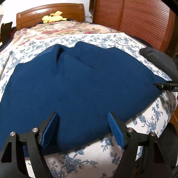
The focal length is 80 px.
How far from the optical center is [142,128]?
13.6 centimetres

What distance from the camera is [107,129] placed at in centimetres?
11.6

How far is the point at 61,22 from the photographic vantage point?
101.5cm

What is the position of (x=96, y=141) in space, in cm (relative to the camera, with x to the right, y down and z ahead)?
(1.3, 8.5, 11.8)

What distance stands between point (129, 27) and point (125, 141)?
112.5 centimetres

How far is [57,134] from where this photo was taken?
102mm

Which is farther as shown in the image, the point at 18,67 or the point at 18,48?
the point at 18,48

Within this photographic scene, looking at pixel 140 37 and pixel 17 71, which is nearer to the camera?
pixel 17 71

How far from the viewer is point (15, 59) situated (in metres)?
0.28

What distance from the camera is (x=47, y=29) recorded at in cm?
84.1

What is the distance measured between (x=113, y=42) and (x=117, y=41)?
5.5cm

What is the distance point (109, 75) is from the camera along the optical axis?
0.620ft

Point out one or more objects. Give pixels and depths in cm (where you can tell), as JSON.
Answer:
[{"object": "headboard", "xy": [73, 13]}, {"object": "blue-flowered bedspread", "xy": [153, 116], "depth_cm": 15.4}]

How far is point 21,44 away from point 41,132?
0.72 meters

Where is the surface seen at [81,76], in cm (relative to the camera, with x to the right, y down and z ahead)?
(-1.5, -2.7, 17.7)

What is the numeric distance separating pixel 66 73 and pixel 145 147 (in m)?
0.19

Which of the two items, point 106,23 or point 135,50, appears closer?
point 135,50

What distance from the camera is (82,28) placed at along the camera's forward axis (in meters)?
0.78
